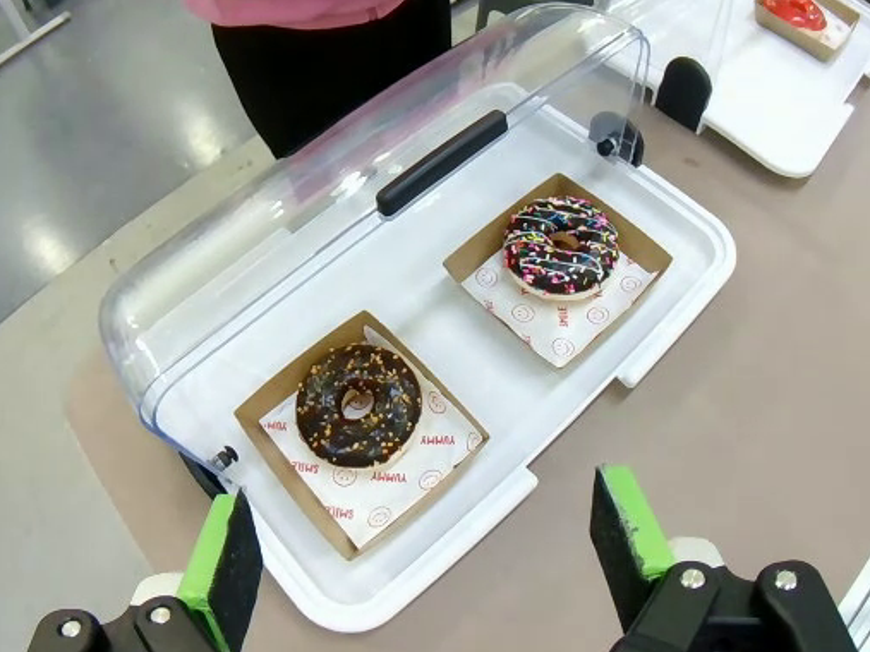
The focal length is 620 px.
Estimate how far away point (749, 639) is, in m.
0.083
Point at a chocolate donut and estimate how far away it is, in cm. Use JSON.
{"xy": [362, 441], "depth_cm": 42.6}
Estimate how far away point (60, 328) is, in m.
1.607
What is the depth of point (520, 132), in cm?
58.8
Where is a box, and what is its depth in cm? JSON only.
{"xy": [278, 388], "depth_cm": 46.2}
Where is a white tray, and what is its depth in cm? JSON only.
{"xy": [385, 270], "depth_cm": 52.6}
